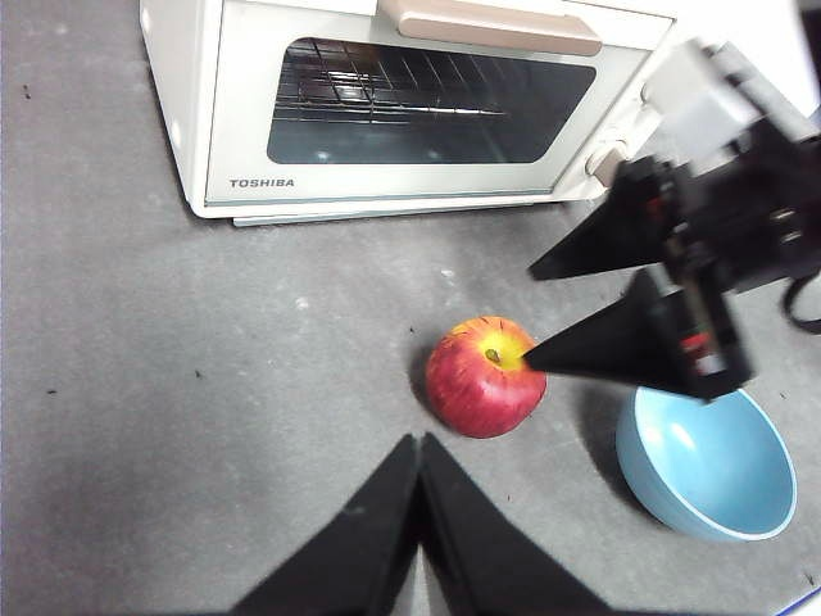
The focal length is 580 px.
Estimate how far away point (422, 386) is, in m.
0.395
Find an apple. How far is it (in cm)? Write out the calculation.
Position in the image: (485, 377)
Endpoints: (441, 420), (527, 334)
Span in the image = sqrt((527 - 441)^2 + (420 - 334)^2) = 122 px
Physical span ≈ 7.6 cm
Depth = focal length * physical span / span in the image = 580 * 7.6 / 122 = 36.1 cm
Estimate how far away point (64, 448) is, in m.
0.298
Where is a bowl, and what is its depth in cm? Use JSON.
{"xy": [703, 462], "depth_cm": 42.3}
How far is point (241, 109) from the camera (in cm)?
32.0
